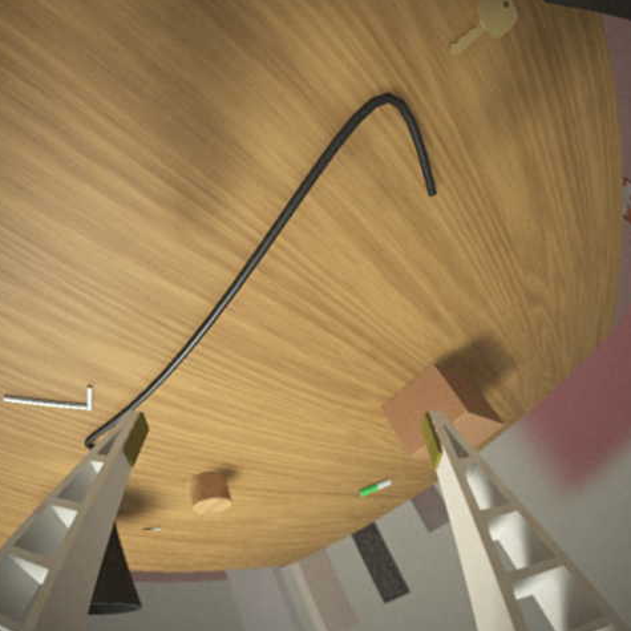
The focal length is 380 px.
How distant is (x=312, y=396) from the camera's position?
0.274 m

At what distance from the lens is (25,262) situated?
13.2 cm

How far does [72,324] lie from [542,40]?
0.289 meters

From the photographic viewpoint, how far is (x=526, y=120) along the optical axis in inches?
6.90

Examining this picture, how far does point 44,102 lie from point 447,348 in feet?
1.014

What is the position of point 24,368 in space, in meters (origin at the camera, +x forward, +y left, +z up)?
(0.165, 0.160, -0.032)

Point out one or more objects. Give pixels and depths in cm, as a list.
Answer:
- box (445,399): 28.6 cm
- battery (375,486): 47.0 cm
- hex key (56,403): 18.7 cm
- cylinder (209,493): 28.4 cm

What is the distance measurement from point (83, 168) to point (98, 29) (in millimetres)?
53

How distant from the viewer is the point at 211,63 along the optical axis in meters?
0.112

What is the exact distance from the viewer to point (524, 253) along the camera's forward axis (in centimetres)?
25.7

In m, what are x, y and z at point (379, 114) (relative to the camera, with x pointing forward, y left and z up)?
(0.149, -0.028, 0.088)

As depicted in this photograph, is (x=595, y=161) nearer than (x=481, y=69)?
No

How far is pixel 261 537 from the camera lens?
489 mm

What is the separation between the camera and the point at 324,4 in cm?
10.9

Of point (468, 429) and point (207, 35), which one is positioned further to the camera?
point (468, 429)

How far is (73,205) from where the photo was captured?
126 millimetres

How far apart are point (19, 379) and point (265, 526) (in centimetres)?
39.2
